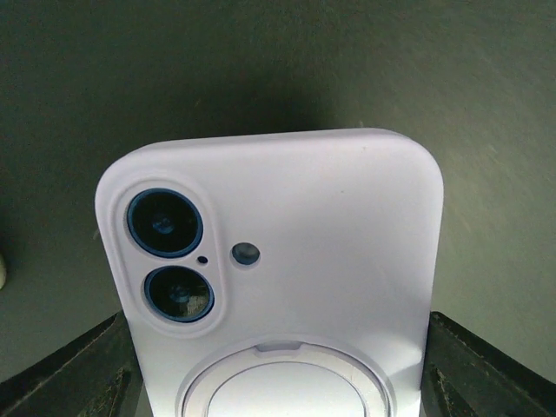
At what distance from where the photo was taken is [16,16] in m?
0.096

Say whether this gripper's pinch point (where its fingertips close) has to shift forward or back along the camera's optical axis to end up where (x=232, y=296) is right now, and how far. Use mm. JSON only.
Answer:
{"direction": "back", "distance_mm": 17}

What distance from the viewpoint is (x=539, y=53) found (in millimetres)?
100

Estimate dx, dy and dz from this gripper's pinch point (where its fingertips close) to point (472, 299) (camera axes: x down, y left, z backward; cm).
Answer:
(0.0, -7.2, -3.2)

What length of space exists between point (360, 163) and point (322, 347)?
0.147ft

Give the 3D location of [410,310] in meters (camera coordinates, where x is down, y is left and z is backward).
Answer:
(0.024, -0.031, -0.080)

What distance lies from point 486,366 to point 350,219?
0.040 metres

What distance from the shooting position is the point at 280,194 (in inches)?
2.77

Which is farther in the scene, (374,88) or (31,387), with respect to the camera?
(374,88)

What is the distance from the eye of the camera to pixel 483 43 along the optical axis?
0.324 feet

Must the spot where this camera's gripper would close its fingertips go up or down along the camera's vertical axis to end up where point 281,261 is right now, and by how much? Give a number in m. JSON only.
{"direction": "up", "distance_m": 0.022}

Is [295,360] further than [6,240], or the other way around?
[6,240]

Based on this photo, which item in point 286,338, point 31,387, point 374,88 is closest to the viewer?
point 31,387

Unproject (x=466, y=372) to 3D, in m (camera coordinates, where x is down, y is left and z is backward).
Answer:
(0.036, -0.042, -0.075)

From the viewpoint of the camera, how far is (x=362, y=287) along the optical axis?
0.078 m

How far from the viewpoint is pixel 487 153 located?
4.31 inches

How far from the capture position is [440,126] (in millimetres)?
107

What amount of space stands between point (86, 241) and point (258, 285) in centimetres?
7.6

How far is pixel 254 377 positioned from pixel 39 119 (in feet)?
0.329

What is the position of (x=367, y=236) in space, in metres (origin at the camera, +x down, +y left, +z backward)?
(0.006, -0.019, -0.074)

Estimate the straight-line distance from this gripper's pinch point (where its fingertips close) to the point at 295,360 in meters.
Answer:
0.014

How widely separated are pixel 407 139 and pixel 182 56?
0.069 m

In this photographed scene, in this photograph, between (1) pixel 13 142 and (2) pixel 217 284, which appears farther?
(1) pixel 13 142

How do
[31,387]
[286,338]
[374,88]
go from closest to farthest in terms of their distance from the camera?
[31,387] → [286,338] → [374,88]

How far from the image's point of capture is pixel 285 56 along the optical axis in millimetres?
100

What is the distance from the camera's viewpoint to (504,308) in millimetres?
129

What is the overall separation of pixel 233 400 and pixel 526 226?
4.41 inches
